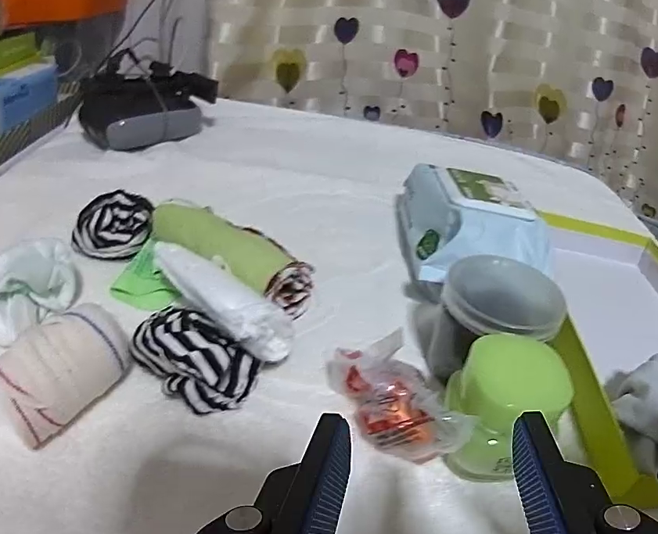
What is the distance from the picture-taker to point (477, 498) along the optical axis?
203 mm

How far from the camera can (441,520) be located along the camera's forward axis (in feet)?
0.633

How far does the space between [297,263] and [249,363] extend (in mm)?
62

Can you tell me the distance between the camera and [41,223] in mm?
363

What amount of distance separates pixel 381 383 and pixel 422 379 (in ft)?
0.062

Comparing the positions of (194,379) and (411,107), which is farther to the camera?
(411,107)

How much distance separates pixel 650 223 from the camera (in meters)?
0.734

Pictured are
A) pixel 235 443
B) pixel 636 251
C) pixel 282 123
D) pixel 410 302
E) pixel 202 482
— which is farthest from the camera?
pixel 282 123

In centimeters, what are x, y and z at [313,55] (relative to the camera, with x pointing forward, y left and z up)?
(73.9, 3.8, 34.4)

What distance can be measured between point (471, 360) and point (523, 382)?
0.025 metres

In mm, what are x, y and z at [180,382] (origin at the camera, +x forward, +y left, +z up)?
(218, 72, -53)

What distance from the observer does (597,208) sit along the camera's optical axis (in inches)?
20.99

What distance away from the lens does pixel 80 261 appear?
1.071 ft

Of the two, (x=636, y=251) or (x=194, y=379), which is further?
(x=636, y=251)

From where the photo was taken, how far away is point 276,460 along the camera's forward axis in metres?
0.216

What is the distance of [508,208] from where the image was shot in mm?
314

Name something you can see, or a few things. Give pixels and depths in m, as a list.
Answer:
- dark headset (138, 116): 0.483 m
- mint sock (29, 288): 0.253 m
- cream towel roll (56, 372): 0.198 m
- green jar (508, 397): 0.185 m
- green roll (229, 255): 0.279 m
- white roll (221, 299): 0.243 m

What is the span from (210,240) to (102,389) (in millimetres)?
109
